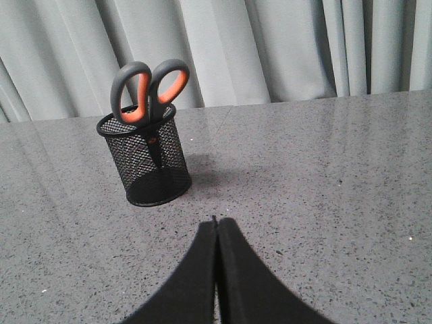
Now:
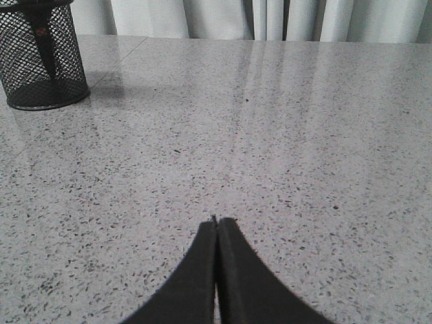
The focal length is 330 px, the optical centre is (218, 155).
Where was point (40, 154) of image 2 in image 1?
[161, 259]
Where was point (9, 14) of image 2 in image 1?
[130, 137]
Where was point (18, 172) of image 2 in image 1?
[147, 280]
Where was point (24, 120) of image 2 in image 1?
[143, 218]
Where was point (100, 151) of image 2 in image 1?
hidden
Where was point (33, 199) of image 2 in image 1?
hidden
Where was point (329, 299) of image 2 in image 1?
out of view
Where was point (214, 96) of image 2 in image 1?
[305, 177]
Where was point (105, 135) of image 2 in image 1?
hidden
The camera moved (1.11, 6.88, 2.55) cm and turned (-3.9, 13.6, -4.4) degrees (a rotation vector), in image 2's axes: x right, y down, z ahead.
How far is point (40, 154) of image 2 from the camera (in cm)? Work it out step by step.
Same point in image 1: (161, 259)
Lens distortion: small
Corrected for the turn = (161, 259) rotated by (3.9, -13.6, 4.4) degrees = (70, 234)
Parallax in y = 234 - 154 = 80 px
Pixels from centre = 234 - 155 = 79 px
Depth = (focal length * move down - pixels from centre * move ahead) / parallax = (330 * 6.88 - 79 * 2.55) / 80 = (2270.4 - 201.45) / 80 = 2068.95 / 80 = 25.9 cm
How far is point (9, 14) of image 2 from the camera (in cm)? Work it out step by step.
Same point in image 1: (130, 137)
Lens distortion: small
Corrected for the turn = (130, 137) rotated by (3.9, -13.6, 4.4) degrees = (40, 101)
Parallax in y = 101 - 14 = 87 px
Pixels from centre = 101 - 155 = -54 px
Depth = (focal length * move down - pixels from centre * move ahead) / parallax = (330 * 6.88 - (-54) * 2.55) / 87 = (2270.4 - (-137.7)) / 87 = 2408.1 / 87 = 27.7 cm
